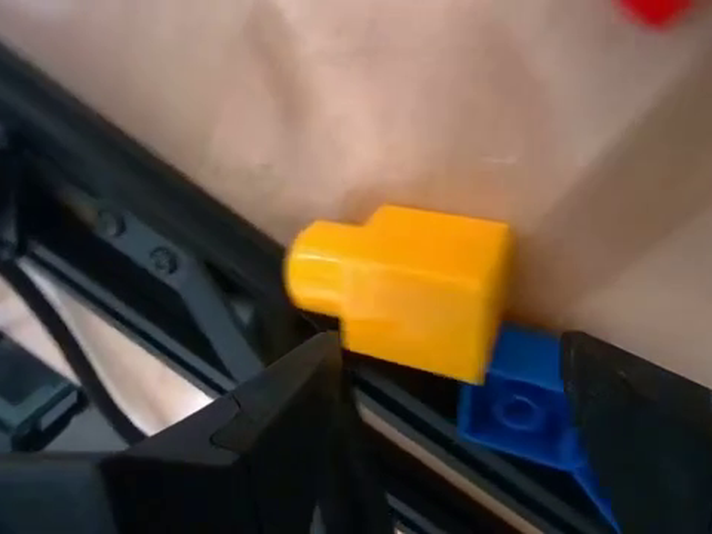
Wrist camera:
(1) From this vantage point, how far off is the blue block at <525, 401>? No need to be exact.
Solution: 13 cm.
(2) does the yellow block at <405, 289> sit further than 7.4 cm away from the lens
Solution: Yep.
(3) Hey, which is nearer the camera, the spot at <73, 131> or the spot at <644, 260>?
Solution: The spot at <644, 260>.
